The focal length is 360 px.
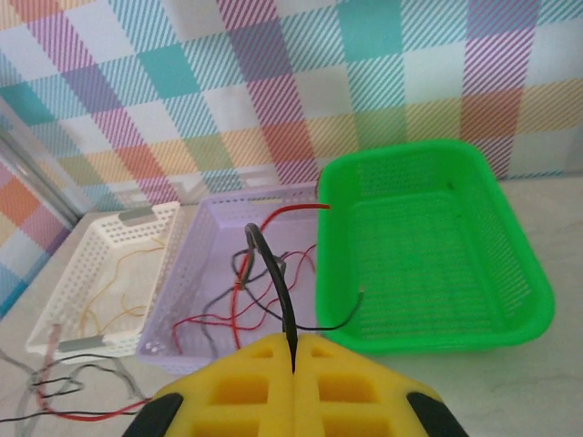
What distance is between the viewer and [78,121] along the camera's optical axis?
0.745 m

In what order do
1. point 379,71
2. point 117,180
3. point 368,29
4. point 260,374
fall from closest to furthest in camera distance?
point 260,374 → point 368,29 → point 379,71 → point 117,180

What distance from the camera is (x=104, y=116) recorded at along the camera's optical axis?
2.376 feet

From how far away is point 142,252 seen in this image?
2.509 ft

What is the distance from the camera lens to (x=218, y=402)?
68 mm

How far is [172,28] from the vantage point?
1.884 feet

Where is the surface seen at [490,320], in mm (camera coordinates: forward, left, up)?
(472, -270, -133)

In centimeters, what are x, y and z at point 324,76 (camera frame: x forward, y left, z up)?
(59.1, -6.2, 23.7)

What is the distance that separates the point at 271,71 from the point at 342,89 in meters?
0.123

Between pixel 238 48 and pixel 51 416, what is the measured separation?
2.139 feet

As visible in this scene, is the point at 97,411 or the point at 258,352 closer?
the point at 258,352

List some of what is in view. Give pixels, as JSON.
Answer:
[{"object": "yellow cable", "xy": [116, 280]}]

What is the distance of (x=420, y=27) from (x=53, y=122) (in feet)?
2.424

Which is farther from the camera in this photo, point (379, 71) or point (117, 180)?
point (117, 180)

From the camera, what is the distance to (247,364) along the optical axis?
0.246 ft

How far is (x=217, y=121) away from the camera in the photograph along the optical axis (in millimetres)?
689

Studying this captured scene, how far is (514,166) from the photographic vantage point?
649 millimetres

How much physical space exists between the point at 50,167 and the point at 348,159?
720 mm
